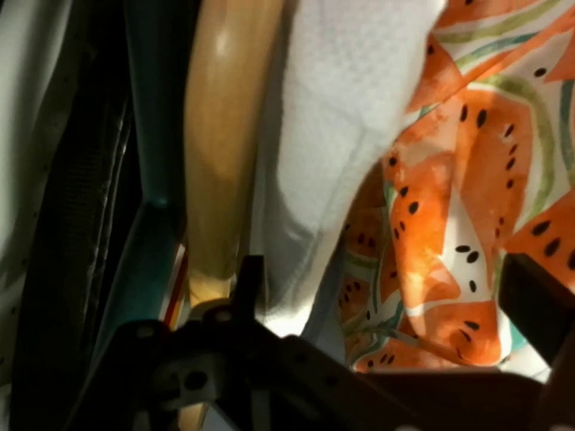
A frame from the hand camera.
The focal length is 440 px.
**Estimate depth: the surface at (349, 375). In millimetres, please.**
~86 mm

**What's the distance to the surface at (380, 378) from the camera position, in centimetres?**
~9.4 cm

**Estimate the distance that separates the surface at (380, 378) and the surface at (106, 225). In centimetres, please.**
~22.0 cm

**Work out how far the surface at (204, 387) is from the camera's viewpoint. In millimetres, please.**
~116 mm

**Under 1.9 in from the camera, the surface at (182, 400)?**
no

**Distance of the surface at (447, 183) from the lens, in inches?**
~8.4 in

